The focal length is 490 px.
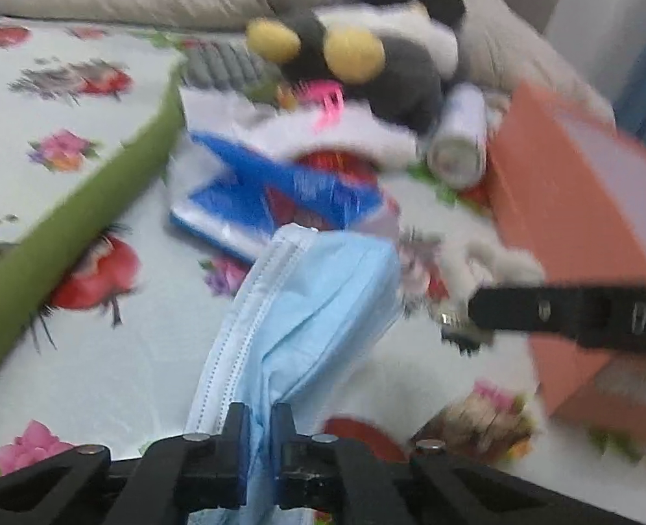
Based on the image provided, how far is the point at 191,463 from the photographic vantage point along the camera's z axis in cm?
8.9

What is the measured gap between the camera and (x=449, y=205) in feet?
1.516

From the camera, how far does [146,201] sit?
1.070 feet

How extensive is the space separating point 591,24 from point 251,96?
7.160 ft

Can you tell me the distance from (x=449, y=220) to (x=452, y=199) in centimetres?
4.2

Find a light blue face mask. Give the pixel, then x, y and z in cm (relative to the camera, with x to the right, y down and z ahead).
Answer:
(314,297), at (-0.3, 1.4, 18.8)

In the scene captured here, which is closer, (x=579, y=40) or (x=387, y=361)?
(x=387, y=361)

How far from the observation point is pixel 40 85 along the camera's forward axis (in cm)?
39.6

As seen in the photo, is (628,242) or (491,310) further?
(628,242)

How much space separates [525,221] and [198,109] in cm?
29.5

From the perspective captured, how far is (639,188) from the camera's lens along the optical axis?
1.746 ft

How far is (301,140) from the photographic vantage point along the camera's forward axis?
393 mm

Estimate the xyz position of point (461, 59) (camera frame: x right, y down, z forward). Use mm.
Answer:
(189, -271, 591)

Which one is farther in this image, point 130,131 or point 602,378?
point 130,131

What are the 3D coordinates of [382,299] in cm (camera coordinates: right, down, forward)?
(2.5, 1.5, 20.5)

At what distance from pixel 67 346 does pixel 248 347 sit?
118 mm

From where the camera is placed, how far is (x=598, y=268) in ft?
0.949

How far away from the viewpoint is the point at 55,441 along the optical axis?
0.185 m
